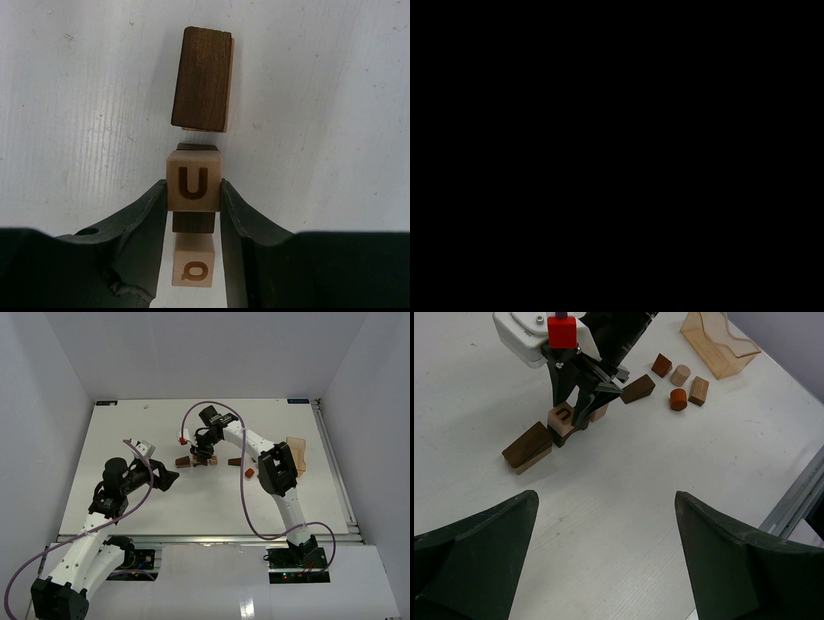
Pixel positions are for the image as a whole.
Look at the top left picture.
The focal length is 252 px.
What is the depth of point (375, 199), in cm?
21.4
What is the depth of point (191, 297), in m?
0.221
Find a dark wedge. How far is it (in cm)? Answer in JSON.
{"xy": [202, 79], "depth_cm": 14.5}
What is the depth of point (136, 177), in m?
0.198
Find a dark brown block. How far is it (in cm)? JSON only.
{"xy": [192, 223], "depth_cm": 17.6}
